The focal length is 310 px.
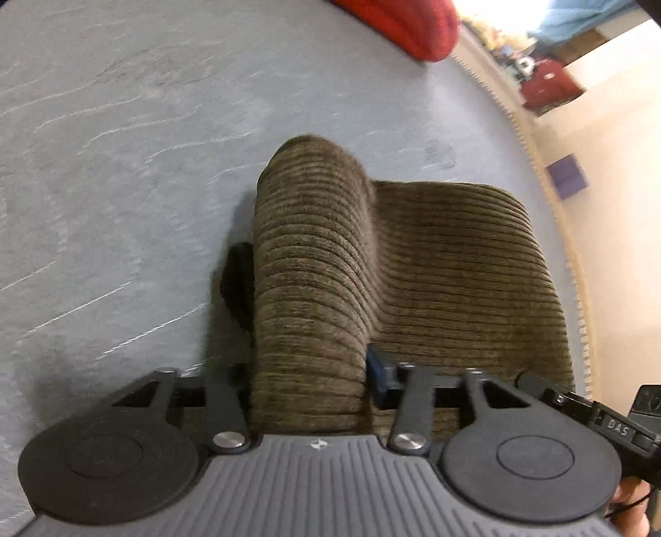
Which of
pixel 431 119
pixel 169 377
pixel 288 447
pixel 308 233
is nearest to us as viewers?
pixel 288 447

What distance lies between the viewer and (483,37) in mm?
976

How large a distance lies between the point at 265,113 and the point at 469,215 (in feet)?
0.63

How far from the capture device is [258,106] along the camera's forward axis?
0.24 metres

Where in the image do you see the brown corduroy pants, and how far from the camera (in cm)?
(413,264), 16.8 cm

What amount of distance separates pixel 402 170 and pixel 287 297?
0.29 m

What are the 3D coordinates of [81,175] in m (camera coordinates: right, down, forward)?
(-0.149, -0.064, 0.137)

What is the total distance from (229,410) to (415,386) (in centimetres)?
5.6

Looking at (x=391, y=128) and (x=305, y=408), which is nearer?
(x=305, y=408)

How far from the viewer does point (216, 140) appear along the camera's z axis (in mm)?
204

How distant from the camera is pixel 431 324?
0.16 m

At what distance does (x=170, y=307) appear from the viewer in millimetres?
153

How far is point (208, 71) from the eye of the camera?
21.9cm

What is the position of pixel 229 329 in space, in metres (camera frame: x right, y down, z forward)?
(-0.055, 0.028, 0.170)

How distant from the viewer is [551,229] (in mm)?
838

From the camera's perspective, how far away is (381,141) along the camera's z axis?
1.102ft

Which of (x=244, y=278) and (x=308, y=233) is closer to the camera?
(x=308, y=233)
